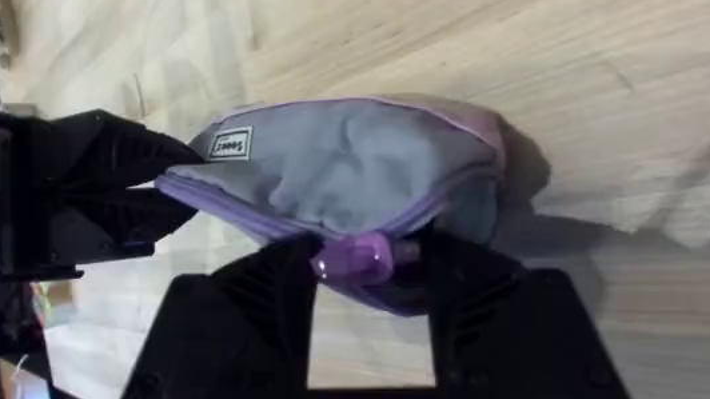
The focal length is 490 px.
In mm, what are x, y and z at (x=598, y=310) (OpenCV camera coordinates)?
(106, 48, 209)

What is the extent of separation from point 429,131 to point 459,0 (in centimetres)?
7.2

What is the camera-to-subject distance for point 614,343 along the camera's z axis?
0.207 m

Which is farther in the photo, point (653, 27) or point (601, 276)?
point (601, 276)

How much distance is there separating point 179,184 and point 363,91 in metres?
0.116

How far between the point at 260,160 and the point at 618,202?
0.176 metres

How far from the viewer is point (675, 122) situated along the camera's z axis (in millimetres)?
181

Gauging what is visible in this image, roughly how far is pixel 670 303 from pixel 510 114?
0.103 metres

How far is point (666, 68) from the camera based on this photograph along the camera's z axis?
18.1 centimetres

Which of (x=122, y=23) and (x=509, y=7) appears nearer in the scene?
(x=509, y=7)

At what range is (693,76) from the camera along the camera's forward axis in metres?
0.176

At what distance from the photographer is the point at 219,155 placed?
0.296 meters

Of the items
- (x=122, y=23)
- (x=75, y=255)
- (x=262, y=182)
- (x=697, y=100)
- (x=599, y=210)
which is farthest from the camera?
(x=122, y=23)

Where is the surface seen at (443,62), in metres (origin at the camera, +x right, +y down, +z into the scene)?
(0.045, -0.070, 0.248)

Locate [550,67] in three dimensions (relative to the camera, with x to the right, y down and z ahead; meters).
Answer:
(0.085, -0.057, 0.211)

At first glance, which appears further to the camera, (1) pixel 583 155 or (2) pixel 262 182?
(2) pixel 262 182

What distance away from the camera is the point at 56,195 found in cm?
29.3

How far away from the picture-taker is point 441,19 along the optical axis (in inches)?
9.68

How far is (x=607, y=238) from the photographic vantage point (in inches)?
7.99

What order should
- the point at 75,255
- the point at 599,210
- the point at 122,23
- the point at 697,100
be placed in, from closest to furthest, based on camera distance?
the point at 697,100, the point at 599,210, the point at 75,255, the point at 122,23

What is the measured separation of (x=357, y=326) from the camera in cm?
31.8

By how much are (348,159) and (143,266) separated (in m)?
0.408

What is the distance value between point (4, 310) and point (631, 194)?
255.67 inches
